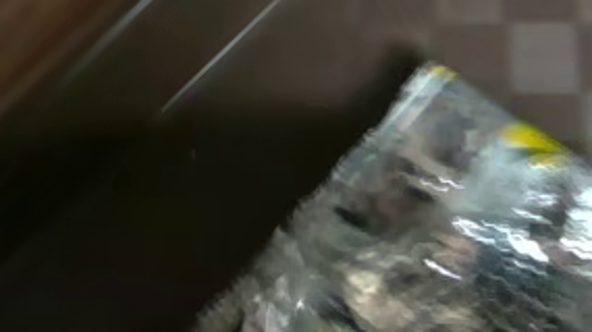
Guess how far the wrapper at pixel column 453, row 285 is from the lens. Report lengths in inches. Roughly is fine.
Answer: 4 in.
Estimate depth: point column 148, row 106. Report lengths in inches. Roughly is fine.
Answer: 5 in.
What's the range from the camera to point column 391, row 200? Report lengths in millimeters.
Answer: 109 mm.
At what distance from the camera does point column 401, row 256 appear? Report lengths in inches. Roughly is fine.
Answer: 4 in.
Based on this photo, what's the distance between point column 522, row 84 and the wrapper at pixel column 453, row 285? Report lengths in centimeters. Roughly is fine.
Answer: 4 cm.
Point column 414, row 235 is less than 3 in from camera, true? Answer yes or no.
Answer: No.
